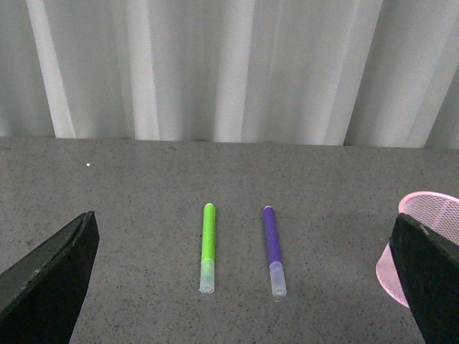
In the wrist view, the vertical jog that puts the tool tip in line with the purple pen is 252 millimetres down.
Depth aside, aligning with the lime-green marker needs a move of 8 millimetres to the left and 247 millimetres down.
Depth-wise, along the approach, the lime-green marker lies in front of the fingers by 243 millimetres.
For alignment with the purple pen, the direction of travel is right.
